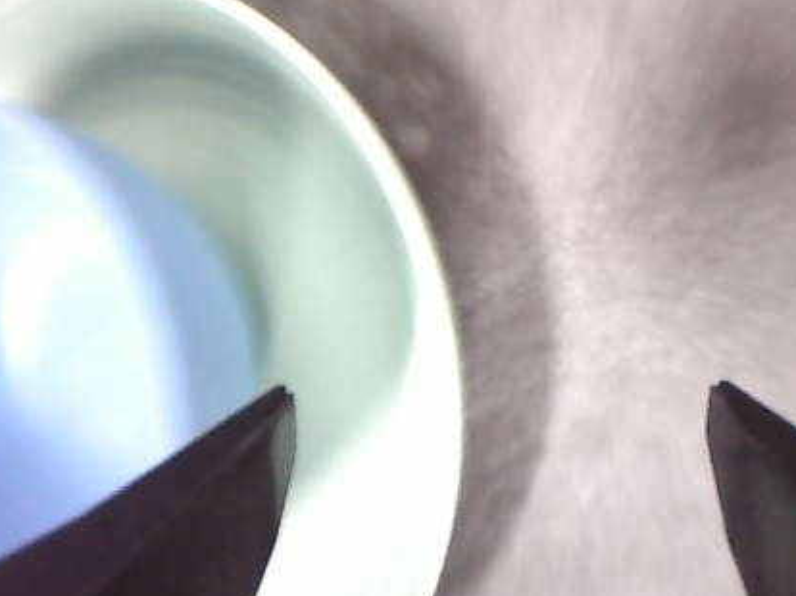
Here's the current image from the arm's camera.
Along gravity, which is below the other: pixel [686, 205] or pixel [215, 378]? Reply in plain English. It's pixel [686, 205].
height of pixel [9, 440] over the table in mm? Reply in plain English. It's 21mm up.
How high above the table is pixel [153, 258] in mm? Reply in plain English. Its height is 44mm.
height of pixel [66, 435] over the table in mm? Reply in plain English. It's 15mm up.
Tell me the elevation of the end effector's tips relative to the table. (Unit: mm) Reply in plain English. I'd estimate 60mm.
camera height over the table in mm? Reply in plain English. The camera is at 172mm.
